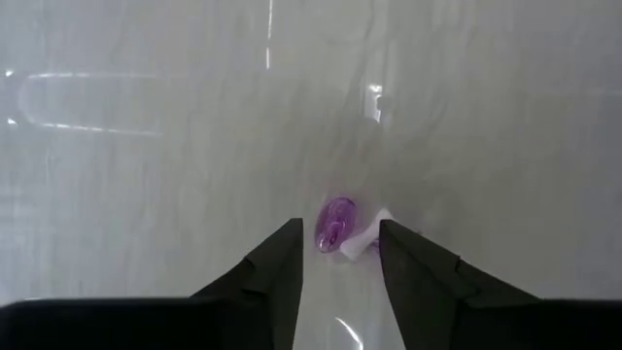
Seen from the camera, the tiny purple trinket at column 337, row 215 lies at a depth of 0.130 m.
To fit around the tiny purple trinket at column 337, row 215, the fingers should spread 0.014 m.
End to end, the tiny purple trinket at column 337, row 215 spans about 0.024 m.
